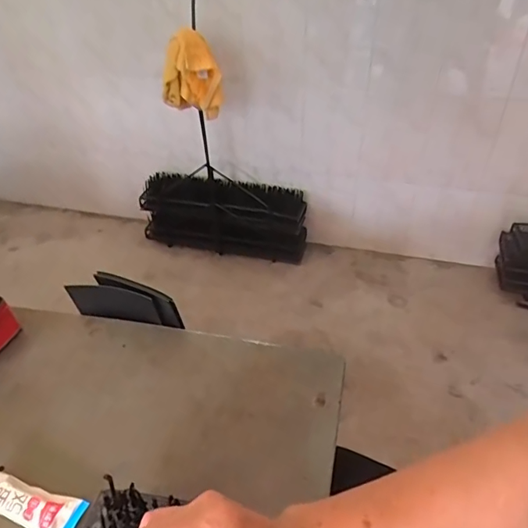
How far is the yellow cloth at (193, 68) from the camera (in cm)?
120.8
